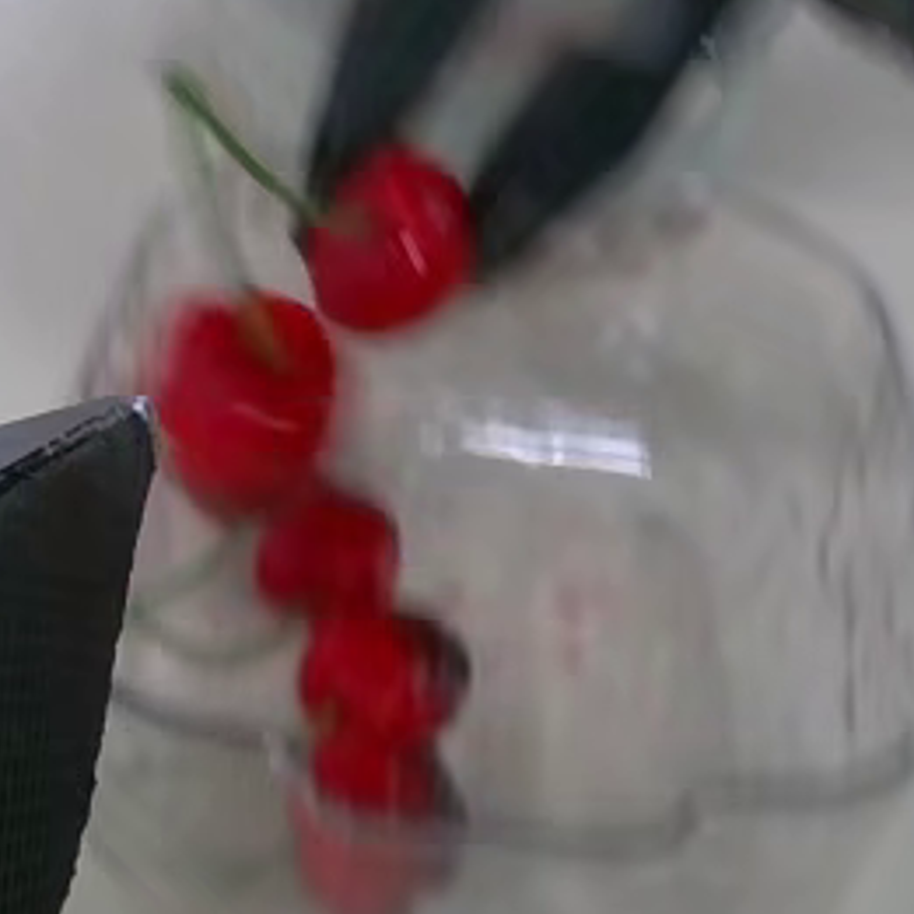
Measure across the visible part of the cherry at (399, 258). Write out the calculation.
Real span ≈ 2.8 cm
Edges: (338, 196), (444, 303)
Apparent span = √((444 - 338)² + (303 - 196)²) = 151 px
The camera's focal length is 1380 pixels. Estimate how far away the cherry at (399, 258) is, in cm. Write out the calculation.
Depth = focal length × real span / apparent span = 1380 × 2.8 / 151 = 25.6 cm
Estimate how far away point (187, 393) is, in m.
0.278
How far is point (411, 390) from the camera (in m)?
0.335
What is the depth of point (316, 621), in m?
0.243
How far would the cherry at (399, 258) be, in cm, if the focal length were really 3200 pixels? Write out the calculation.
Depth = focal length × real span / apparent span = 3200 × 2.8 / 151 = 59.3 cm
